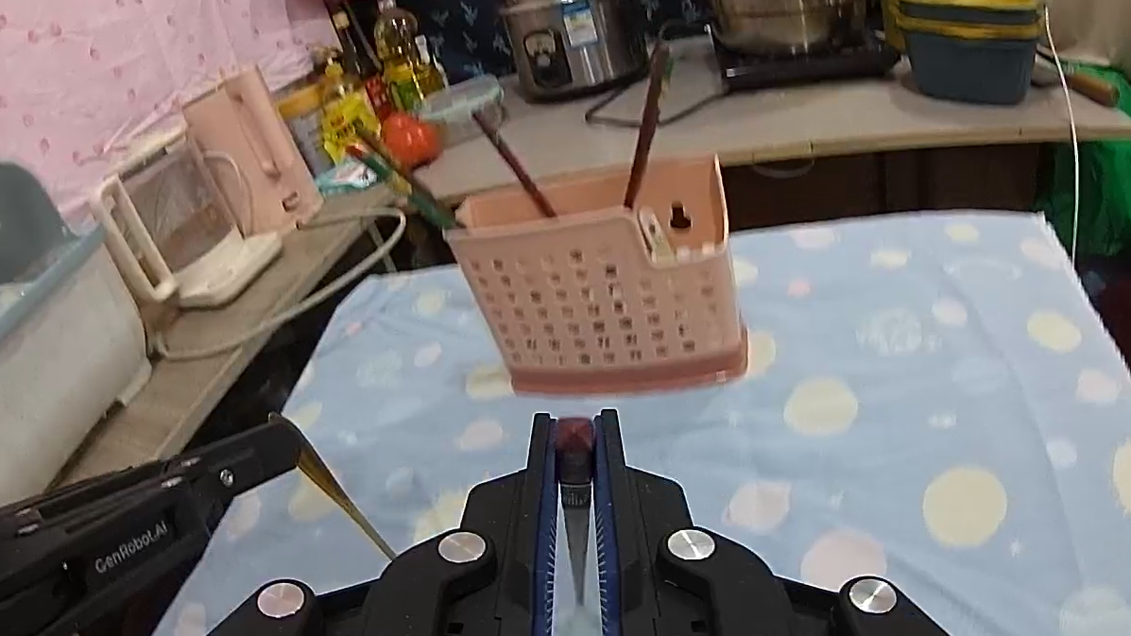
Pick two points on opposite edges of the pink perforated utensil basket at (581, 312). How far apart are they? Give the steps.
Real span ~ 15.9 cm
Edge pixels: (578, 174), (611, 390)
Apparent span = sqrt((611 - 578)**2 + (390 - 174)**2) = 219 px
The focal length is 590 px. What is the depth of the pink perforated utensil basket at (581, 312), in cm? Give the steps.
Distance from the camera = focal length * real span / apparent span = 590 * 15.9 / 219 = 42.8 cm
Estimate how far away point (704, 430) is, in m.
0.374
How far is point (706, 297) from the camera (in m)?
0.375
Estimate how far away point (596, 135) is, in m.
0.816
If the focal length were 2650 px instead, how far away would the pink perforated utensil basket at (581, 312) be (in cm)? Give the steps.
Distance from the camera = focal length * real span / apparent span = 2650 * 15.9 / 219 = 192.4 cm
